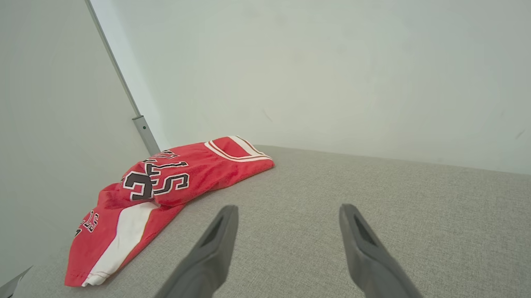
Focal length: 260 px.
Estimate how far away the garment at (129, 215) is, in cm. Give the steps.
Actual size ≈ 29.4 cm
Endpoints: (69, 257), (242, 139)
Size in pixels = √((242 - 69)² + (257 - 139)²) = 209 px
Depth = focal length · actual size / size in pixels = 260 · 29.4 / 209 = 36.6 cm
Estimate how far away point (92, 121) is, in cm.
85.4
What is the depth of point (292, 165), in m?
0.434
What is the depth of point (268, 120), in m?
0.718
